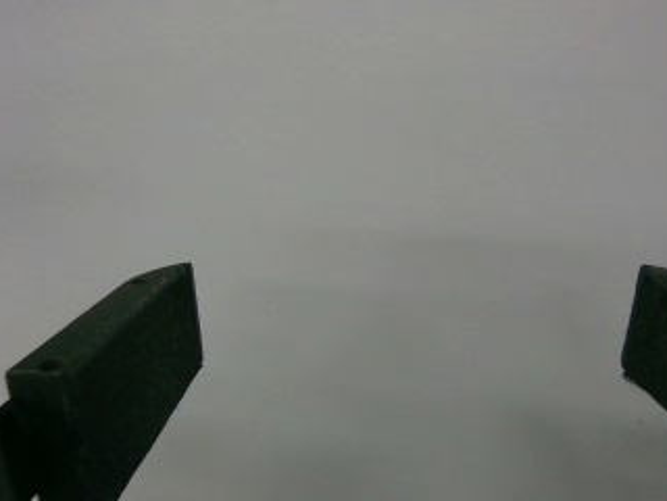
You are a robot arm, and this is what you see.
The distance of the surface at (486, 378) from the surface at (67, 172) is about 0.202 m.
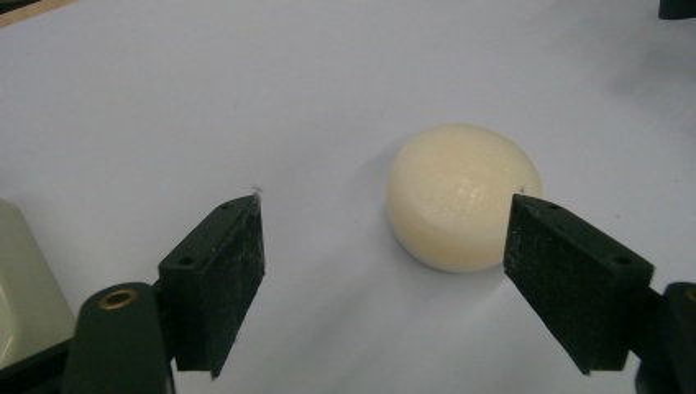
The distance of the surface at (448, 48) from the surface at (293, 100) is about 0.118 m.
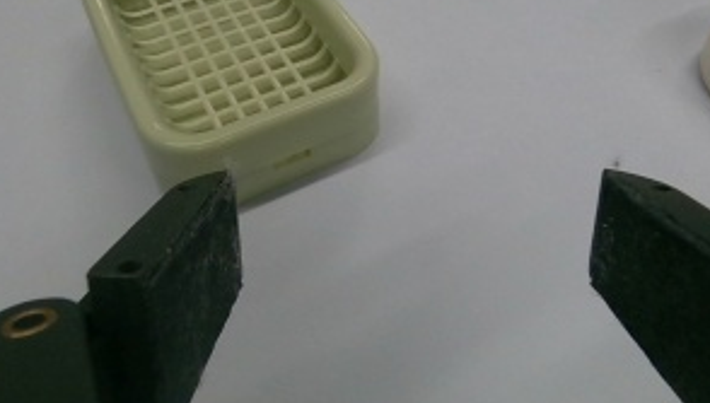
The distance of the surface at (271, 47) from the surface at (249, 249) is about 0.085 m.
